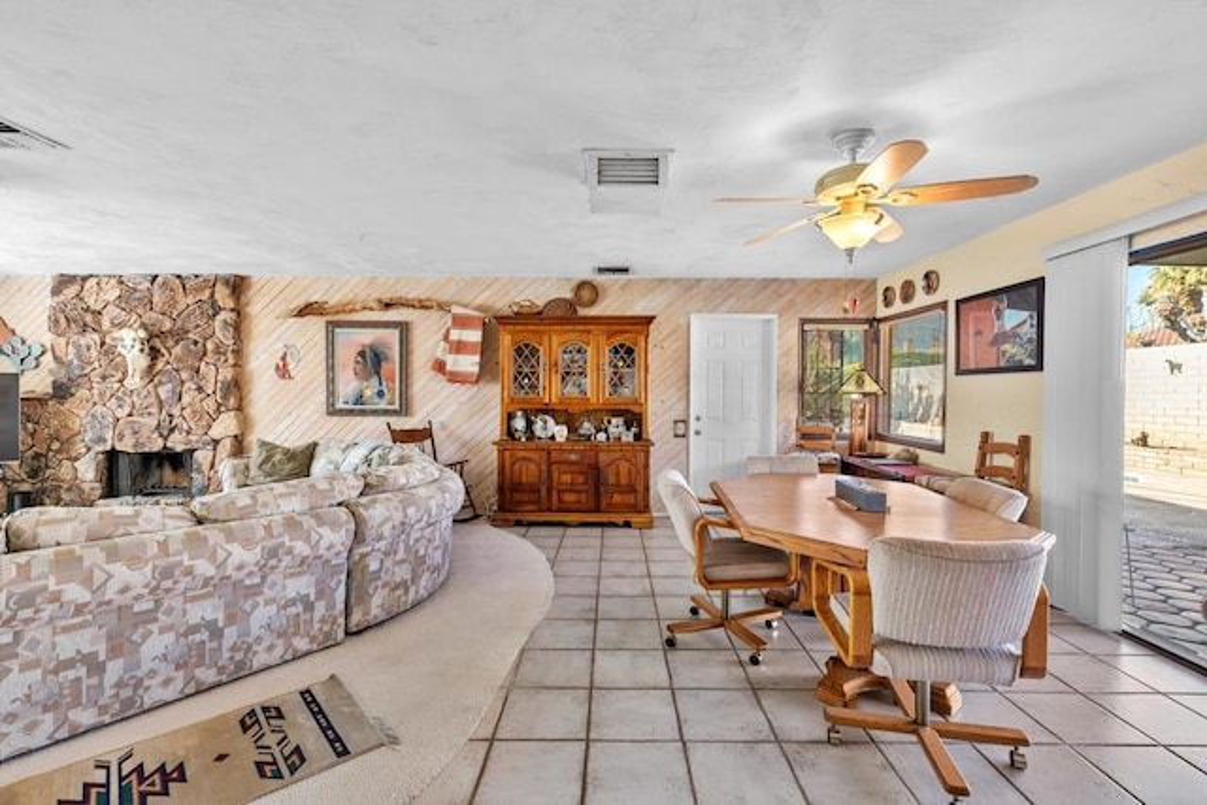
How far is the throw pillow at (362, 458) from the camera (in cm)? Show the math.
Opposite edges: (339, 470), (382, 444)
Physical span ≈ 41.2 cm
Span in pixels = √((382 - 339)² + (470 - 444)²) = 50 px
Focal length ≈ 530 px
Distance = focal length × physical span / span in pixels = 530 × 41.2 / 50 = 436.7 cm
